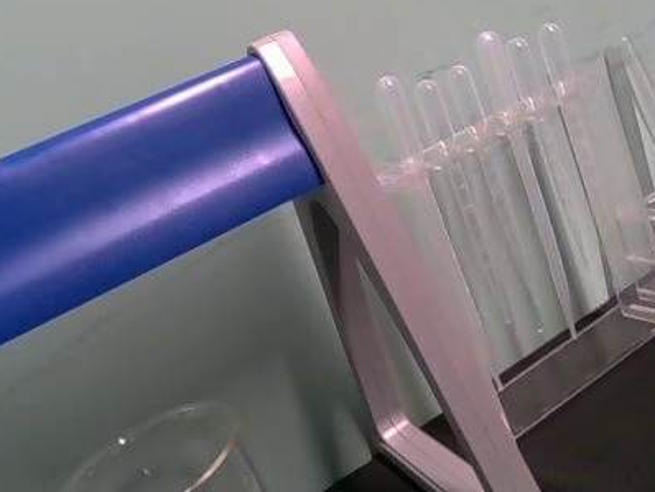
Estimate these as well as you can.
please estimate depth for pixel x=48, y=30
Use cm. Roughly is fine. 41 cm
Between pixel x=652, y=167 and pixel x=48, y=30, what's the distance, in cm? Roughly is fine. 52 cm
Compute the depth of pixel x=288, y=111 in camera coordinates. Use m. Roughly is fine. 0.31 m
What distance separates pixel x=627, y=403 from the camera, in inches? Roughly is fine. 17 in
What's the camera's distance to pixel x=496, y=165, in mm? 518 mm
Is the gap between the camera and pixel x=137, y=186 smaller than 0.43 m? yes
